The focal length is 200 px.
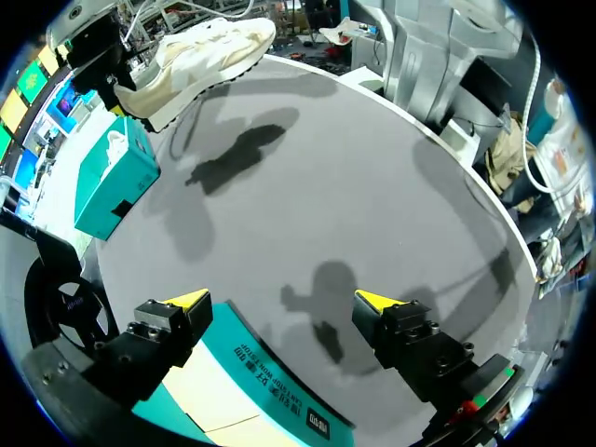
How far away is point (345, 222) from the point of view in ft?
1.15

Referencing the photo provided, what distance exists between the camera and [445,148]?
14.96 inches

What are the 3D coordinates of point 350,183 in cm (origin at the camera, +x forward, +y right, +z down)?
(37.4, 11.7, -7.7)

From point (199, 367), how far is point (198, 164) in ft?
1.45

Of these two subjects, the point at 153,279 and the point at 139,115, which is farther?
the point at 153,279

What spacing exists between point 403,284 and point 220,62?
1.565ft

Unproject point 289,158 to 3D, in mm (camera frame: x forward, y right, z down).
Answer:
(413, -5, -139)

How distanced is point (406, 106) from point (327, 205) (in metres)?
0.66

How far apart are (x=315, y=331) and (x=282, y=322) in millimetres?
57

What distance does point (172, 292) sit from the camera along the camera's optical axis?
0.34 m

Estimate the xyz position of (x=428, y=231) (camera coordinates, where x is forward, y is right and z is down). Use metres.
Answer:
(0.320, 0.270, 0.017)

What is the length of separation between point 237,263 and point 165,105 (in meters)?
0.31

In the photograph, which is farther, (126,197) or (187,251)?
(126,197)

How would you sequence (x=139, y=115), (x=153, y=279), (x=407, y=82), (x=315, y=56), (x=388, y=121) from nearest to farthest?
1. (x=139, y=115)
2. (x=153, y=279)
3. (x=388, y=121)
4. (x=407, y=82)
5. (x=315, y=56)

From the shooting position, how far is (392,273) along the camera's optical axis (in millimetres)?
307

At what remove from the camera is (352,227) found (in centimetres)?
34.4

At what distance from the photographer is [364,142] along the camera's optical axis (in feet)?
1.33

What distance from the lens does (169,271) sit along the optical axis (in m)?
0.36

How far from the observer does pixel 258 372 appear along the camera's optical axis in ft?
0.69

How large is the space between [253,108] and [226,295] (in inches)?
19.40

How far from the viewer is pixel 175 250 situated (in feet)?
1.23

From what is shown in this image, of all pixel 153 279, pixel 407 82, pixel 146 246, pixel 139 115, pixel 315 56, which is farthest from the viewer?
pixel 315 56
